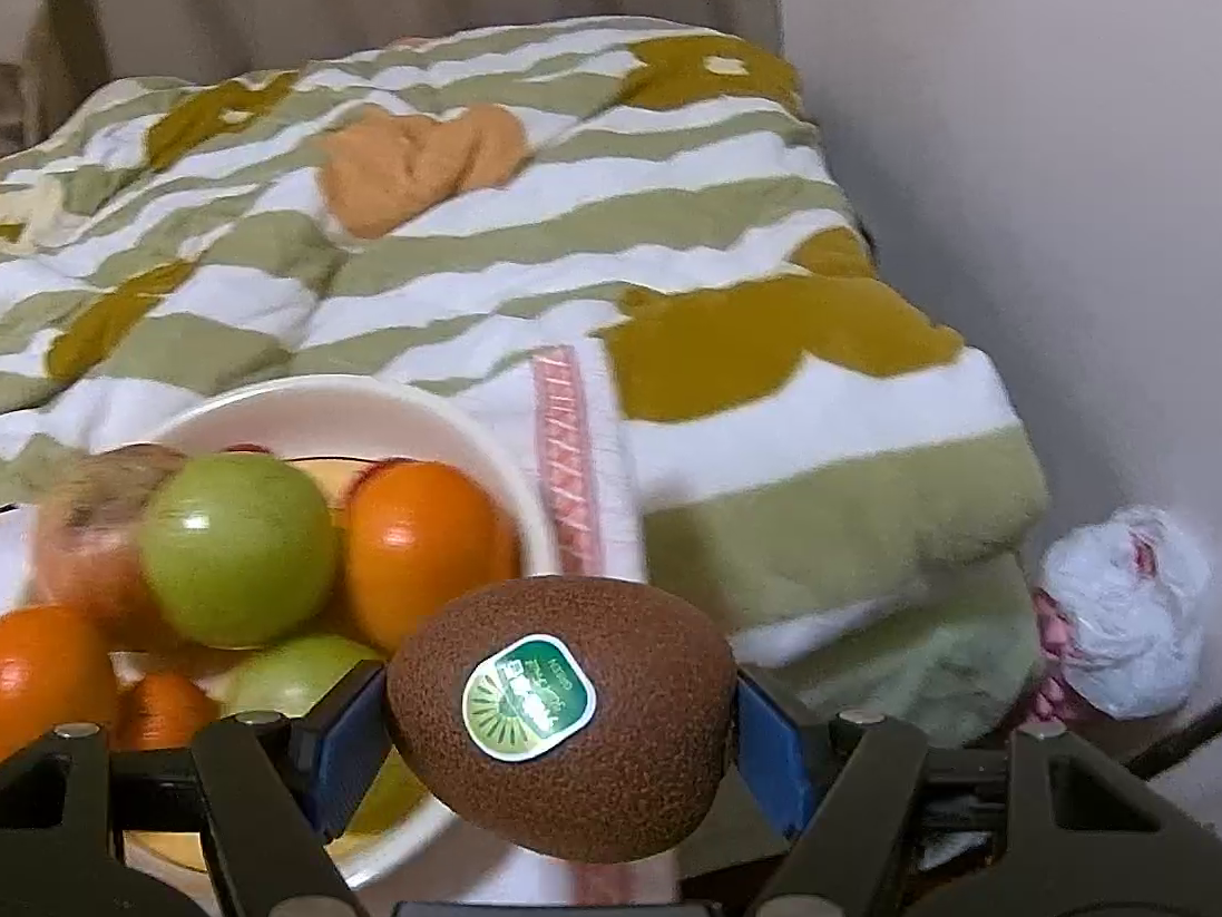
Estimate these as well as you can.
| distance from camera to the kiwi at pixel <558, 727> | 0.12 meters |
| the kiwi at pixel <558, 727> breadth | 0.05 meters |
